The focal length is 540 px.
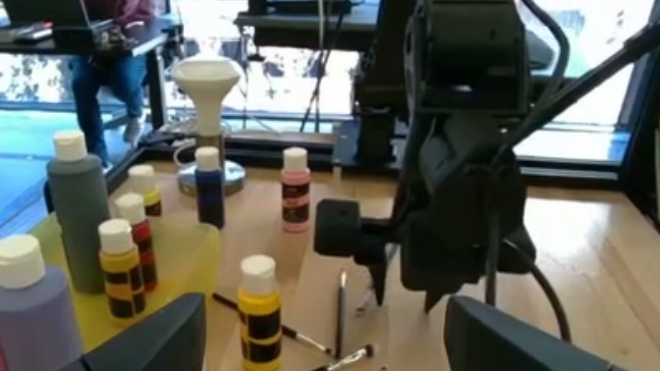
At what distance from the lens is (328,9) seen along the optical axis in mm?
1275

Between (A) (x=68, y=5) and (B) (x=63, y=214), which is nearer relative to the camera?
(B) (x=63, y=214)

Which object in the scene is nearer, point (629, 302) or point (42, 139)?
point (629, 302)

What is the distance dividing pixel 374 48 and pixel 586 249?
1.151ft

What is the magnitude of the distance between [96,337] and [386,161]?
0.492 meters

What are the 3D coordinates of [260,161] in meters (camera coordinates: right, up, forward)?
(-0.111, 0.036, 0.833)

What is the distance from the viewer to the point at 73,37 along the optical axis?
1.982 meters

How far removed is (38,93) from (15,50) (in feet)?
5.346

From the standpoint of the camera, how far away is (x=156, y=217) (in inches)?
22.49

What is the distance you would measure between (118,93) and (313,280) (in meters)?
2.226

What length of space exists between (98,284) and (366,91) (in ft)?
1.414

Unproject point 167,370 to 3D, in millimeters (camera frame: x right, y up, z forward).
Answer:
(-25, -28, 77)

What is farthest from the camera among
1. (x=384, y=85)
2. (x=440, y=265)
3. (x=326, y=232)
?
(x=384, y=85)

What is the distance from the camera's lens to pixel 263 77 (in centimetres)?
340.6

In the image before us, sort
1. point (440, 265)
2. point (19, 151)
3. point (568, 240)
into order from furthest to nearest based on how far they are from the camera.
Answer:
point (19, 151), point (568, 240), point (440, 265)

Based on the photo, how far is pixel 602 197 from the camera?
0.781 metres

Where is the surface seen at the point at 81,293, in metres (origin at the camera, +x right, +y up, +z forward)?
(-0.252, -0.110, 0.513)

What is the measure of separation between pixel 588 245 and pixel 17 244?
0.607 m

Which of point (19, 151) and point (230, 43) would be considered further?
point (230, 43)

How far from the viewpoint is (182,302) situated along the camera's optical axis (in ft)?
0.315

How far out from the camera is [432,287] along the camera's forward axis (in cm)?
41.5

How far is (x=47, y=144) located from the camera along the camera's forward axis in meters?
3.087

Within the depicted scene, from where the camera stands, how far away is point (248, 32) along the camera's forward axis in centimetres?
133.3
